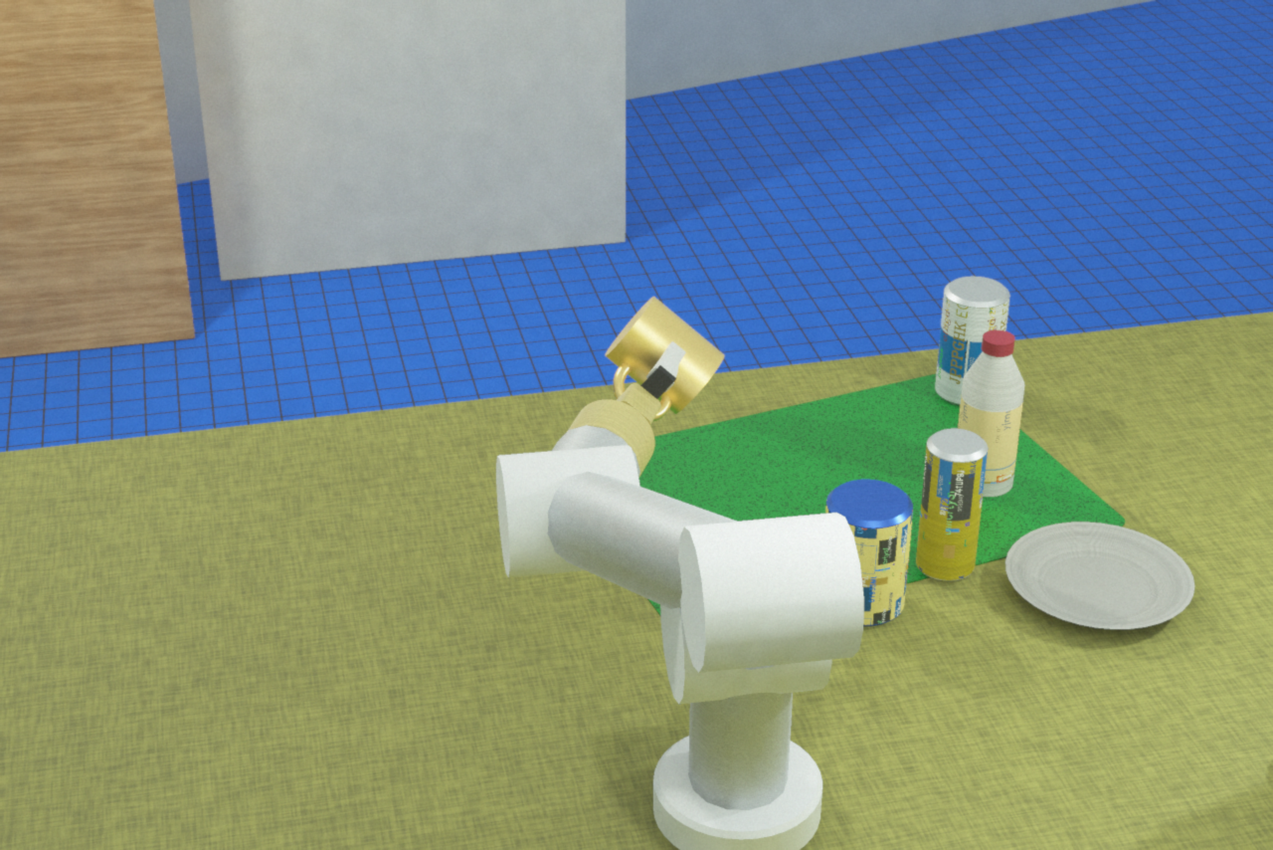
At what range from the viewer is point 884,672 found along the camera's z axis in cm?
167.6

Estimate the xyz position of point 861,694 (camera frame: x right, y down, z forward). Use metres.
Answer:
(0.187, 0.224, 1.651)

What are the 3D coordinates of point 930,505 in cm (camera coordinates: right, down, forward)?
(26.0, 7.1, 175.3)

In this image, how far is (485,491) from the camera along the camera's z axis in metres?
1.916

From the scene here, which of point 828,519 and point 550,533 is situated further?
point 550,533

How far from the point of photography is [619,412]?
1656 millimetres

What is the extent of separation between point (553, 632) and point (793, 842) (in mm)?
337

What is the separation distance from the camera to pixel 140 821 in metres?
1.514

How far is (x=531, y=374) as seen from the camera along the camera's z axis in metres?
3.378

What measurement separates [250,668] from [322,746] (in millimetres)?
126

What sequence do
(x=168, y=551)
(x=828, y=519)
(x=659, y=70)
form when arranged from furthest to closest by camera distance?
(x=659, y=70)
(x=168, y=551)
(x=828, y=519)

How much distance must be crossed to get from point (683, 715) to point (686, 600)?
0.979ft

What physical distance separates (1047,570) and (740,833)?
1.575 feet

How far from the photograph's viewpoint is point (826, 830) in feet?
4.951

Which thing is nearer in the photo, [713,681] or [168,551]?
[713,681]

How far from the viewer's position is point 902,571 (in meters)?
1.712

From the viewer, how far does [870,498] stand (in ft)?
5.588
